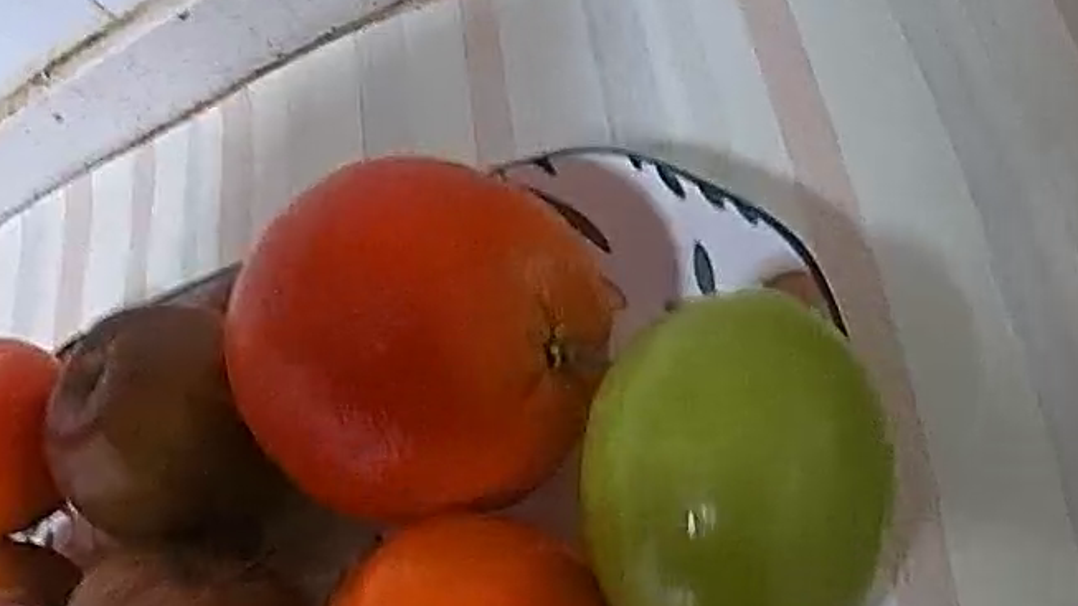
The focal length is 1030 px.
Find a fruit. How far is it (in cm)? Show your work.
Pixel: (416, 317)
Edges: (352, 514), (473, 170)
Span in pixels = √((473 − 352)² + (514 − 170)²) = 365 px
Real span ≈ 7.1 cm
Depth = focal length × real span / span in pixels = 1030 × 7.1 / 365 = 20.0 cm
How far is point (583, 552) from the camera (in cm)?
17.8
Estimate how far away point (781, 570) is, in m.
0.149
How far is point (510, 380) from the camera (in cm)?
18.4
